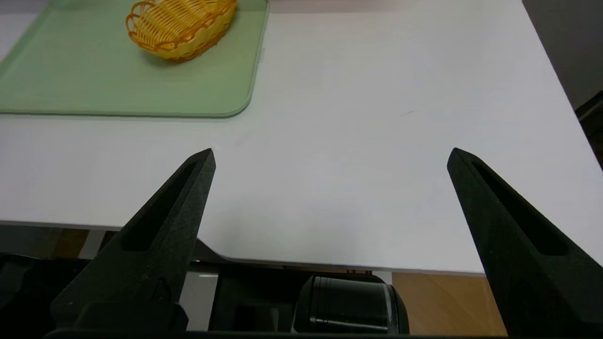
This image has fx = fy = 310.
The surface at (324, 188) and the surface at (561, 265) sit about 26.4 centimeters from each other.
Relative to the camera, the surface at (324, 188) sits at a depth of 33.0 centimeters.
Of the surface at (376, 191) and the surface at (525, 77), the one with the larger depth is the surface at (525, 77).
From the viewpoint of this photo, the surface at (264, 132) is 37.1 centimeters away.
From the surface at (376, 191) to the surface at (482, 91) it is 20.5 centimeters.
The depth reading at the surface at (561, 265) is 6.8 centimeters.
